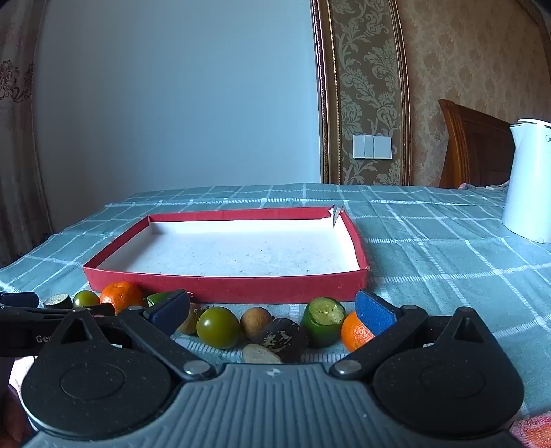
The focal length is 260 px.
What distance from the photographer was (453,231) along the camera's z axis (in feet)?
1.20

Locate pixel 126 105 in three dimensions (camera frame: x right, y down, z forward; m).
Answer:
(-0.570, -0.487, 0.802)

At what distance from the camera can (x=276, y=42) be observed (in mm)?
775

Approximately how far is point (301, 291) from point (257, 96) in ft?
2.72

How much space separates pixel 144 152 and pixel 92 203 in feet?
1.10

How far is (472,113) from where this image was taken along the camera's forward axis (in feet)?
2.99

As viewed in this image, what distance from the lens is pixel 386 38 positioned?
0.75 meters

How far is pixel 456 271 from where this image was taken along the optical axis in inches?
10.14

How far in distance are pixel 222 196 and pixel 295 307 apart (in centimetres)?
45.9

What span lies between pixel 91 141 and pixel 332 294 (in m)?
1.08

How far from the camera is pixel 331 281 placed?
0.722 feet

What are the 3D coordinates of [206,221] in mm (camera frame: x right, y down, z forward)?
(-109, -14, 413)

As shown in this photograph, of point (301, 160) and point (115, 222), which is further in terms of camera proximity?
point (301, 160)

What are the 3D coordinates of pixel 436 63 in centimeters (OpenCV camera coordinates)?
(78.3, -79.8, 85.2)

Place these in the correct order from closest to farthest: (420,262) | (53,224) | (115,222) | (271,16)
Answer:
(420,262) < (115,222) < (271,16) < (53,224)

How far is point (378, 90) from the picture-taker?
830 millimetres

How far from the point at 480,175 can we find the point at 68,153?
1889mm

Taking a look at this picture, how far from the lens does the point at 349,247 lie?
1.042 ft

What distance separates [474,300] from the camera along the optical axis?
201mm

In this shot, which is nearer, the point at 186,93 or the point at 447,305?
the point at 447,305

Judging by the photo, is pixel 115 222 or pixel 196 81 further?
pixel 196 81

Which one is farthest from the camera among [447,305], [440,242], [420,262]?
[440,242]

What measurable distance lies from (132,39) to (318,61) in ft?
2.47
